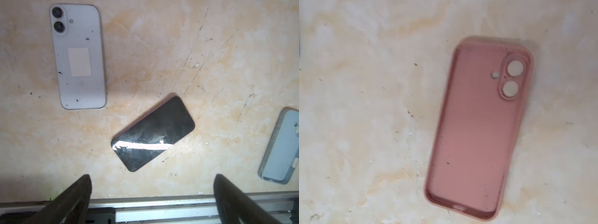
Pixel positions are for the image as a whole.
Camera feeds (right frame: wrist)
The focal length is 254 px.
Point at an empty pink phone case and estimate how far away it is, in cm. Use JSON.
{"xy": [477, 129], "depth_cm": 23.8}
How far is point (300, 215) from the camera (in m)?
0.299
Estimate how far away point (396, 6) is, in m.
0.264
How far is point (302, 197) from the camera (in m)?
0.297
